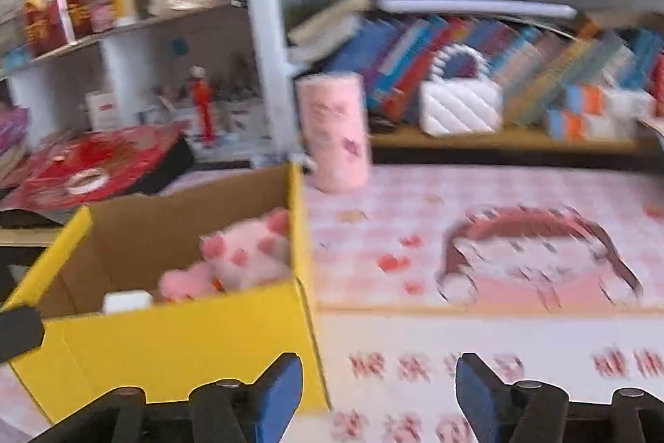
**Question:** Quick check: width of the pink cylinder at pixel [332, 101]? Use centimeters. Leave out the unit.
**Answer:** 8.9

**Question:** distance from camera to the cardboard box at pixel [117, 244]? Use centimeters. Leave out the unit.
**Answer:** 45.9

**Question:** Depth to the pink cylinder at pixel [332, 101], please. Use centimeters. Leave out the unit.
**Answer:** 61.4

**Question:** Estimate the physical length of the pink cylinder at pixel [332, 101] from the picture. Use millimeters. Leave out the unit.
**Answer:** 171

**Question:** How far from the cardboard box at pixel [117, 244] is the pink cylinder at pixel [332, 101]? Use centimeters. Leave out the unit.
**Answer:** 33.8

